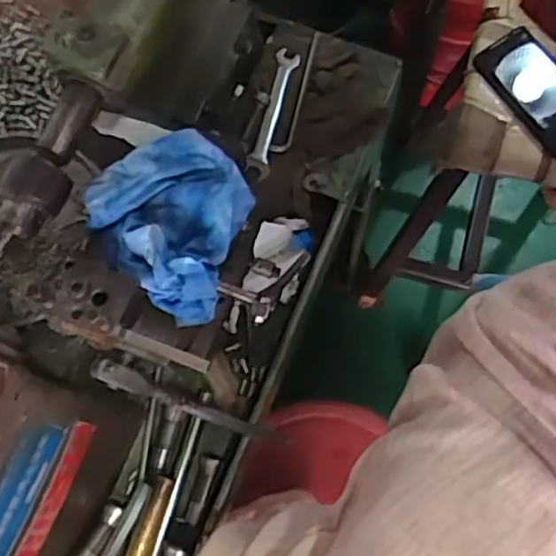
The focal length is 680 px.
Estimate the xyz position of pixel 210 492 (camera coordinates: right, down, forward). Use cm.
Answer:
(-6.0, 19.1, 60.6)

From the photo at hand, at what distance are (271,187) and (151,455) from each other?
0.277m

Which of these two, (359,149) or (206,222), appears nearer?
(206,222)

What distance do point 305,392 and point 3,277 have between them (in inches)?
37.36

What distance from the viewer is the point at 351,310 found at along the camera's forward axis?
136.9cm

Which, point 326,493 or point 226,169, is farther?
point 326,493

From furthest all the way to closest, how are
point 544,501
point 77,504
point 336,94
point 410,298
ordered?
point 410,298
point 336,94
point 77,504
point 544,501

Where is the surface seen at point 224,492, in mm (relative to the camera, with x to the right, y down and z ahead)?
(-46, 188, 594)

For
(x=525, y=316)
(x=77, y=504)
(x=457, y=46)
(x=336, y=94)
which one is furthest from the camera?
(x=457, y=46)

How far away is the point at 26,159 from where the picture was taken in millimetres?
444

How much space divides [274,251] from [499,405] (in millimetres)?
310

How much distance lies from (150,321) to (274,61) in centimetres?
35.2

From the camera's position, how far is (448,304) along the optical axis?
1.362 meters

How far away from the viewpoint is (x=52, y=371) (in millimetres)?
533

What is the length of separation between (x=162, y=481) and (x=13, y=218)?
0.905 ft

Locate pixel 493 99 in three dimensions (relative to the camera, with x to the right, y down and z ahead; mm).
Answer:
(230, -190, 707)

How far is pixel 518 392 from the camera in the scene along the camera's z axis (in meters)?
0.432

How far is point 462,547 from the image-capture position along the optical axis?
1.276 ft

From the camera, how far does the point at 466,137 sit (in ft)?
2.324

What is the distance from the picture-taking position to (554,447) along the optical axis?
41.6 centimetres

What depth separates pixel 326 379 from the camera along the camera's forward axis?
1.382 metres

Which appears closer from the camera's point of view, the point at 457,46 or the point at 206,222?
the point at 206,222

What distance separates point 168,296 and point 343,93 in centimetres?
33.2
